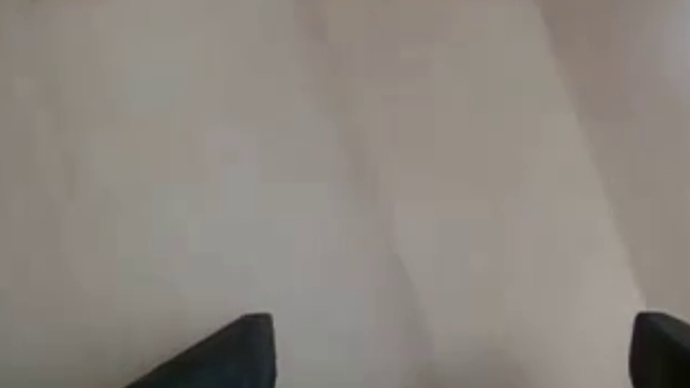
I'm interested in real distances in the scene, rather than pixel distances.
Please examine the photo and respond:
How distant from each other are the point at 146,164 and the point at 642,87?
0.334ft

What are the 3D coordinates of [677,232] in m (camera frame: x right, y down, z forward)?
(0.068, 0.008, 0.141)

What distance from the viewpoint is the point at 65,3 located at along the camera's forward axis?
0.399ft

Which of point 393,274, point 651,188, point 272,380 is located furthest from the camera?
point 651,188

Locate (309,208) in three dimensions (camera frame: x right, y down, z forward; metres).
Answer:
(-0.006, 0.003, 0.122)

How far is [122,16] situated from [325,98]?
0.036 m

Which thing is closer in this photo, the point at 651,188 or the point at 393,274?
the point at 393,274

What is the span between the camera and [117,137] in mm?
117

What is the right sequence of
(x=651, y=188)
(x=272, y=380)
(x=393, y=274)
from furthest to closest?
(x=651, y=188)
(x=393, y=274)
(x=272, y=380)

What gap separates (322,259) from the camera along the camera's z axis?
12.0 centimetres

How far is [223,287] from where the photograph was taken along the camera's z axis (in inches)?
4.51

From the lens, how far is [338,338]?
11.7 cm

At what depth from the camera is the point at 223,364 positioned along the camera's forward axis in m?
0.085

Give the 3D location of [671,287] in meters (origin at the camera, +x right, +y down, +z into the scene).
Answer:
(0.065, 0.019, 0.137)

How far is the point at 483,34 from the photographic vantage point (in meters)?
0.142

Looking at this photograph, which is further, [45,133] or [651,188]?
[651,188]

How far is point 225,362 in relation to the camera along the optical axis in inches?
3.37

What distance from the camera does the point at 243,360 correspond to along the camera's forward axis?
0.290ft

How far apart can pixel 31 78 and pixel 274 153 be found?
3.9cm

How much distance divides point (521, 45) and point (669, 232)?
4.8 centimetres

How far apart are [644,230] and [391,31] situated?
0.208 feet

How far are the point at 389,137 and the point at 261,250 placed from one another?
0.031 metres

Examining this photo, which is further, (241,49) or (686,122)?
(686,122)
